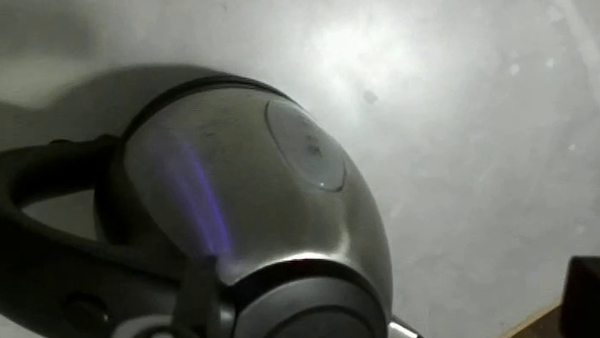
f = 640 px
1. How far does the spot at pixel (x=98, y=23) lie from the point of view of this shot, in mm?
It's about 402 mm away.
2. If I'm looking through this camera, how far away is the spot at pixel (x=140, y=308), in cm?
Around 22.5 cm.
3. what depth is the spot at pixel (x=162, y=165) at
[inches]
Depth: 12.3 in.
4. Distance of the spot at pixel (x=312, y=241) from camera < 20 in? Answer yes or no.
yes
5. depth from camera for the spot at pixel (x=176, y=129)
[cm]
The spot at pixel (x=176, y=129) sits about 33.1 cm away.
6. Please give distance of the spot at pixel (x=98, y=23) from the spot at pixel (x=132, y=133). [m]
About 0.075 m.
